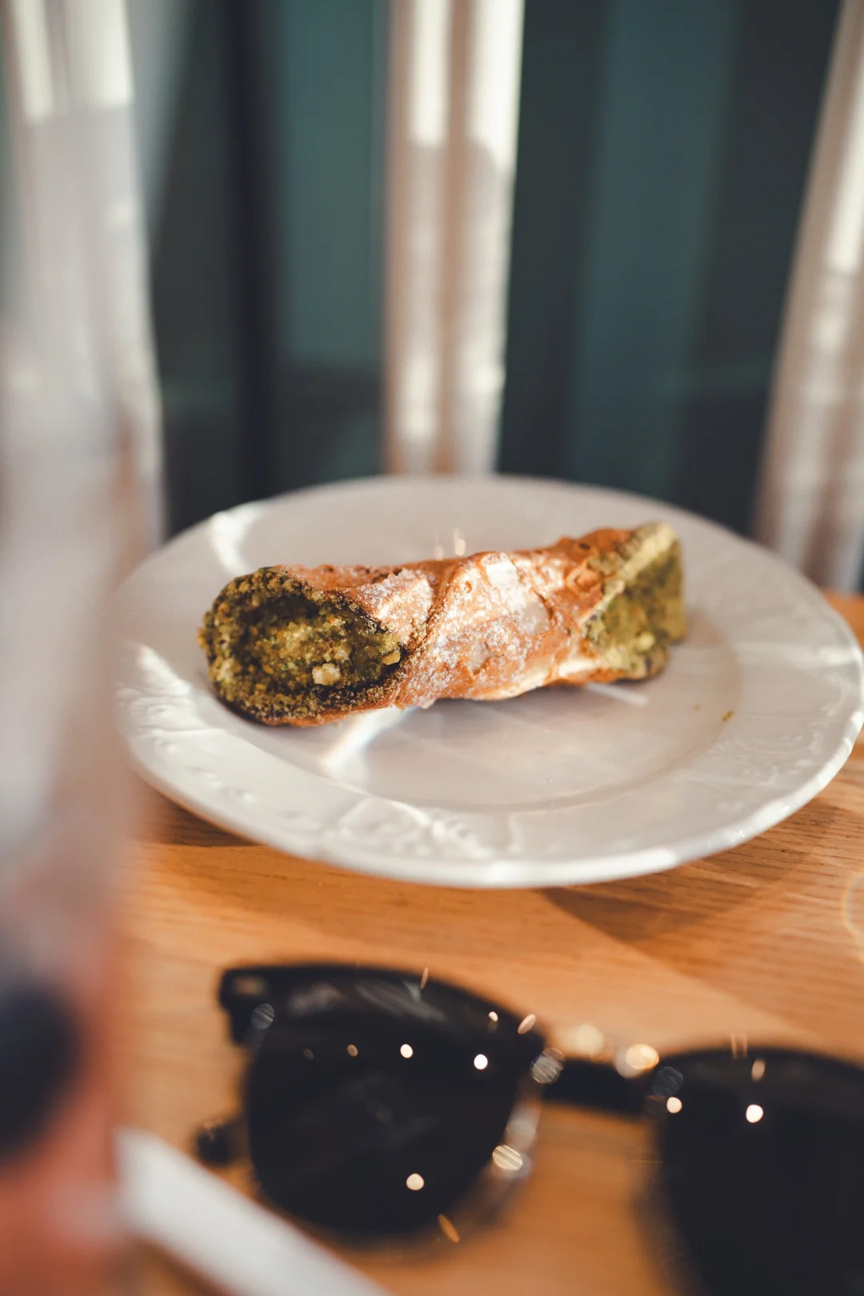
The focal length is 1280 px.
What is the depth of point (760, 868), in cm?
26.5
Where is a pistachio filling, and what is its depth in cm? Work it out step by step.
Position in the image: (293, 651)
Opposite edges: (205, 646), (399, 651)
Size in the image = √((399 − 205)² + (651 − 646)²) = 194 px
Real size ≈ 4.2 cm
Distance from the camera = focal length × real size ÷ size in the image = 1280 × 4.2 ÷ 194 = 27.7 cm
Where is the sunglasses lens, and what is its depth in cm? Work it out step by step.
Position in the image: (380, 1101)
Opposite edges: (258, 1173), (517, 1022)
Size in the image = √((517 − 258)² + (1173 − 1022)²) = 300 px
Real size ≈ 5.0 cm
Distance from the camera = focal length × real size ÷ size in the image = 1280 × 5.0 ÷ 300 = 21.3 cm
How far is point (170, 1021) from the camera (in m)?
0.222
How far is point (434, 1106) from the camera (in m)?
0.213
